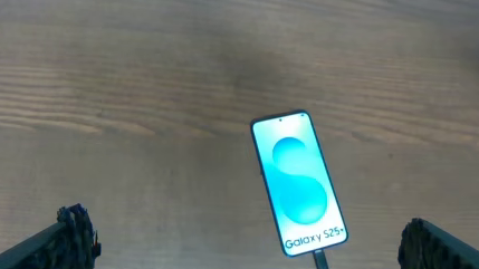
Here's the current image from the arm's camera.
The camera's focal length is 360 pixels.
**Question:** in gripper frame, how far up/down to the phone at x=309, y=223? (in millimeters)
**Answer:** 217 millimetres down

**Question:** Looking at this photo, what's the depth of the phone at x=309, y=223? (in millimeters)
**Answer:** around 403 millimetres

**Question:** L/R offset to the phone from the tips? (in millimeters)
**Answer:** 70 millimetres to the right

